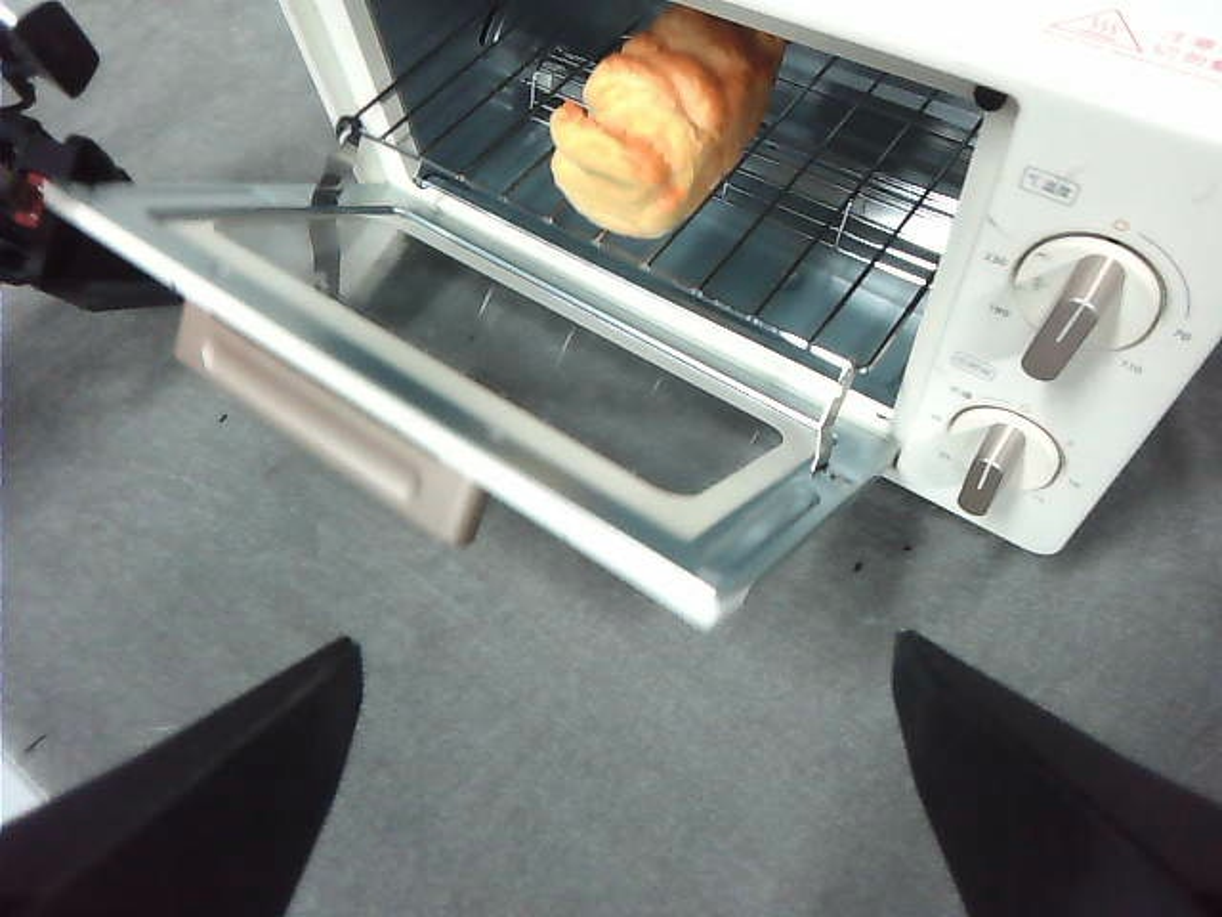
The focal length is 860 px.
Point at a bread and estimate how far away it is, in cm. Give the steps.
Position in the image: (659, 115)
Edges: (604, 57), (728, 171)
Span in the image = sqrt((728 - 604)^2 + (171 - 57)^2) = 168 px
Actual span: about 6.2 cm
Depth = focal length * actual span / span in the image = 860 * 6.2 / 168 = 31.7 cm
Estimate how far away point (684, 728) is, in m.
0.326
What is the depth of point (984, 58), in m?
0.202
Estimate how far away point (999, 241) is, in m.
0.231
